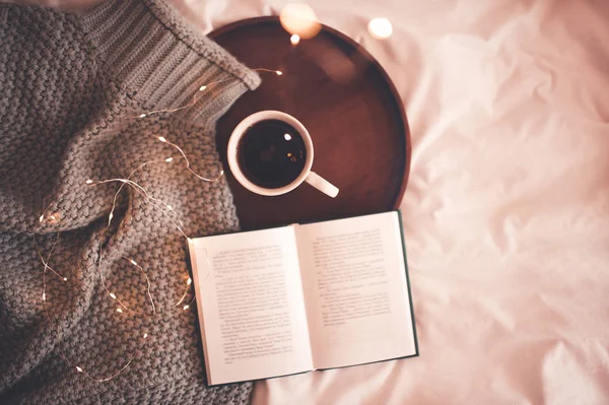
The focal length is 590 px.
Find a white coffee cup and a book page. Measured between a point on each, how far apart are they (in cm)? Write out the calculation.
White coffee cup: at (300, 177), depth ≈ 63.4 cm
Book page: at (250, 306), depth ≈ 68.6 cm
Offset in the image plane ≈ 16.0 cm
Depth offset = 68.6 − 63.4 = 5.2 cm
Distance = √(offset in the image plane² + depth offset²) = √(16.0² + 5.2²) = 16.8 cm
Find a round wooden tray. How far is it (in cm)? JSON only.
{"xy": [329, 118], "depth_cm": 68.1}
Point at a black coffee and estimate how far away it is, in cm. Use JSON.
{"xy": [271, 153], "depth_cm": 66.1}
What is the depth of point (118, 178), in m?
0.668
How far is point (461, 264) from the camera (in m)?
0.756
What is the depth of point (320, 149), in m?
0.681
